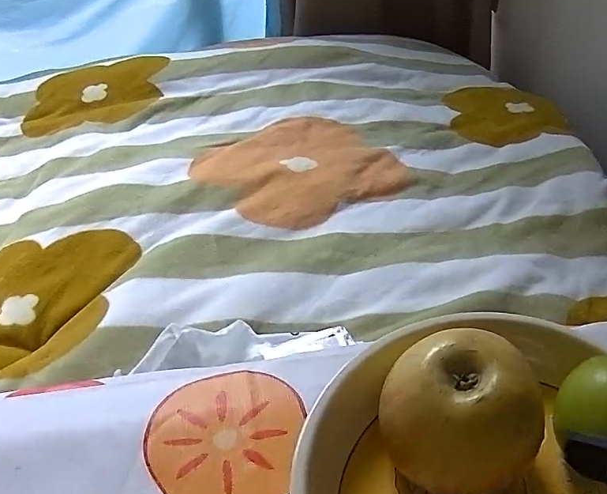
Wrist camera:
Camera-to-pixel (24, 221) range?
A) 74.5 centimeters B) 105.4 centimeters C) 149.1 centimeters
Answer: A) 74.5 centimeters
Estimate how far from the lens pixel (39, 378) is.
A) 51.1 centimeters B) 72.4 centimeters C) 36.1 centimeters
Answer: A) 51.1 centimeters
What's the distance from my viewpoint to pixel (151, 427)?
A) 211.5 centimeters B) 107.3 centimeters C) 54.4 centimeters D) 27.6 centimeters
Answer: D) 27.6 centimeters
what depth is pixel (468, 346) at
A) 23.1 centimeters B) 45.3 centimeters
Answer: A) 23.1 centimeters
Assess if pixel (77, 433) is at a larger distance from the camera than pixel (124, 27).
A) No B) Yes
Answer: A) No
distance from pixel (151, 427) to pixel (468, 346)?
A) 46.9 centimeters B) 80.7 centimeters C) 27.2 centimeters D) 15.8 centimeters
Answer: D) 15.8 centimeters
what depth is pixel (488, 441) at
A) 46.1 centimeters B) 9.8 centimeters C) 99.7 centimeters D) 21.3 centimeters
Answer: D) 21.3 centimeters
